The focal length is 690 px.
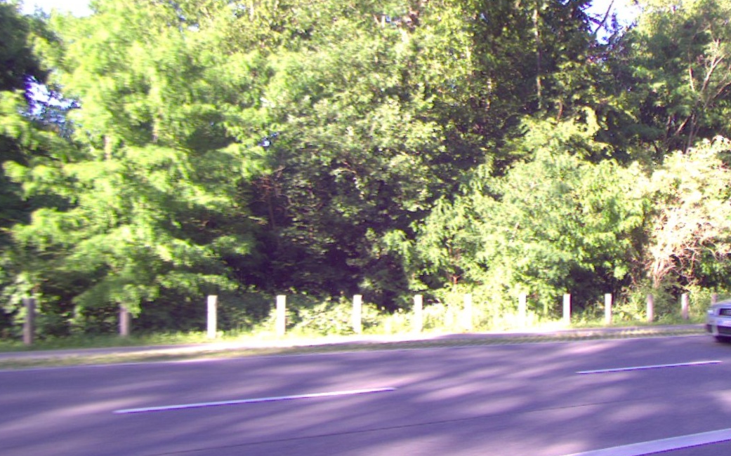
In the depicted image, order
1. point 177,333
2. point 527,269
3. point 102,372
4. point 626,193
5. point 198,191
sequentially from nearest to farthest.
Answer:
point 102,372 → point 177,333 → point 198,191 → point 527,269 → point 626,193

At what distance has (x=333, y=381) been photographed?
7945 mm

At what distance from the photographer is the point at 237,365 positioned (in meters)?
9.10

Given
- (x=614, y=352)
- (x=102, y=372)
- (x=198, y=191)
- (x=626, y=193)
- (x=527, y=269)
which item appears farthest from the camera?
(x=626, y=193)

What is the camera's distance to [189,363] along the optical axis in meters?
9.14

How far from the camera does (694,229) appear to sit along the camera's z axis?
24426 millimetres

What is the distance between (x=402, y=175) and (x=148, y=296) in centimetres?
856

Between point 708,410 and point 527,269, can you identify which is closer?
point 708,410

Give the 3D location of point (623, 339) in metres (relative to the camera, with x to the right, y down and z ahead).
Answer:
(4.75, 1.99, 12.43)

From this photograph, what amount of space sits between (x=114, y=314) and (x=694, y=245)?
20.6 meters

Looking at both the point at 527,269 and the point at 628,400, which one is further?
the point at 527,269

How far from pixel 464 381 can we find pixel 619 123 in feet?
80.4

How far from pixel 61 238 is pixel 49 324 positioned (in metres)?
2.39

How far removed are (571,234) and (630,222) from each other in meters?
3.03

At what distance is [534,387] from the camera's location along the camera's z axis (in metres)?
7.65

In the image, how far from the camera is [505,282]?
67.9ft

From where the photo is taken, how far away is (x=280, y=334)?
556 inches

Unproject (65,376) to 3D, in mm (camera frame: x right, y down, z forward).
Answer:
(-3531, 1690, 8309)

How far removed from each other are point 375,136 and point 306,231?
3.47 metres

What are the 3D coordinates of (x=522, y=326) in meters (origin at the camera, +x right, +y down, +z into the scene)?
(3.73, 2.25, 16.12)

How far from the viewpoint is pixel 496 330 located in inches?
560

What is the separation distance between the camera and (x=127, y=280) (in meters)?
13.7
